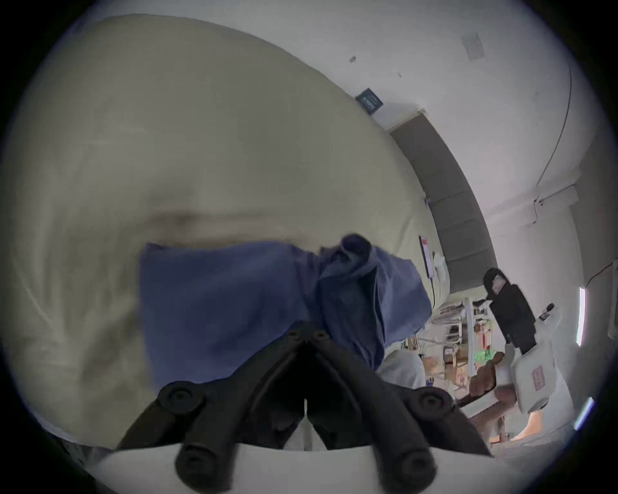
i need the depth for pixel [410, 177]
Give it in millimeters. 776 mm.
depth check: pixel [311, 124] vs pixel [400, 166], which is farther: Pixel [400, 166].
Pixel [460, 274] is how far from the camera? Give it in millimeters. 695 mm.
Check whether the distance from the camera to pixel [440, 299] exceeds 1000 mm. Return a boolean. False
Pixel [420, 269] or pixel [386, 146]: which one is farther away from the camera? Pixel [386, 146].
